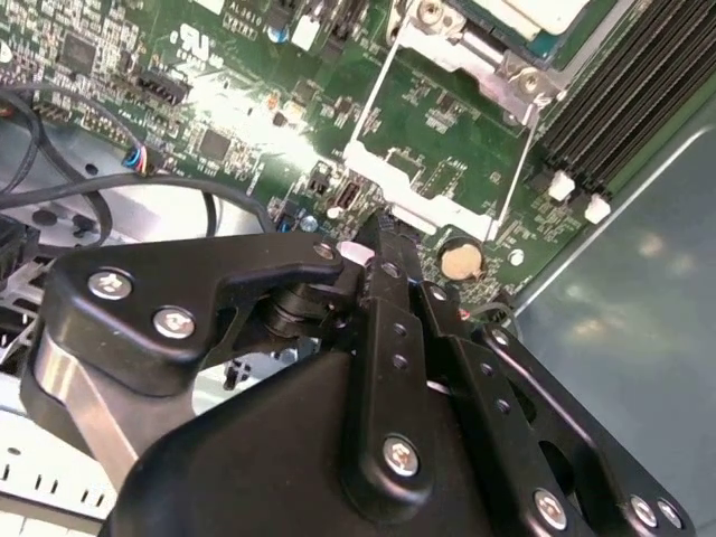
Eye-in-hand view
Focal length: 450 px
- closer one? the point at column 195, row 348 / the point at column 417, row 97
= point at column 195, row 348
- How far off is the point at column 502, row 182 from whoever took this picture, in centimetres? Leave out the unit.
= 19.4
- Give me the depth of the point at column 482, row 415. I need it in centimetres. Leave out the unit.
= 7.9
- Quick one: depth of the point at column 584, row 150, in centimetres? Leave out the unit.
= 18.2
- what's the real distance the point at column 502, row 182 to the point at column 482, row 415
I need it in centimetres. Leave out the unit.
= 13.8
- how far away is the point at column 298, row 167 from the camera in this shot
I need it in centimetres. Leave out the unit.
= 19.2
